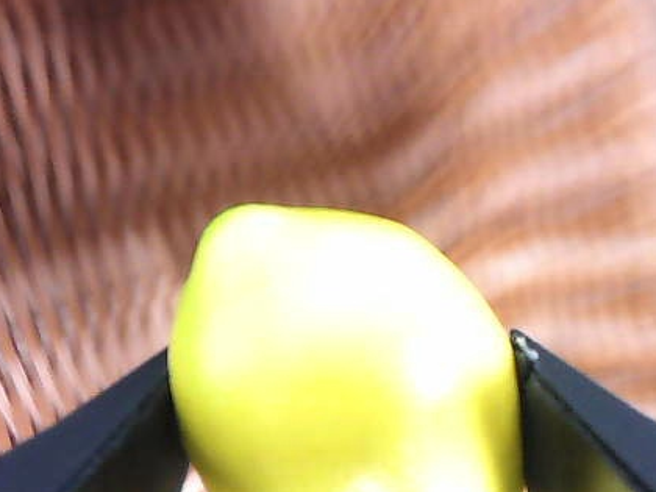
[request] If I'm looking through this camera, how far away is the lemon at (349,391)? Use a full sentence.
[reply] From the viewpoint of this photo, the lemon at (349,391) is 3.8 inches away.
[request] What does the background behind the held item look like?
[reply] It is a blurry brown surface with wavy, ribbed lines.
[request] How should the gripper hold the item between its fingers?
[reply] Gently but firmly, from both sides
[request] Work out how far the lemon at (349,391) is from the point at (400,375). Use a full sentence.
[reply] The estimated distance from the point at (400,375) to the lemon at (349,391) is 0.3 inches.
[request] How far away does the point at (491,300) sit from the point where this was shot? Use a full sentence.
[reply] The image puts the point at (491,300) at a depth of 7.8 inches.
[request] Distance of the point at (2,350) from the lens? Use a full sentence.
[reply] Measured from the camera, the point at (2,350) is 6.9 inches away.
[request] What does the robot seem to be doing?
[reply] It seems to be gripping or picking up a yellow object.
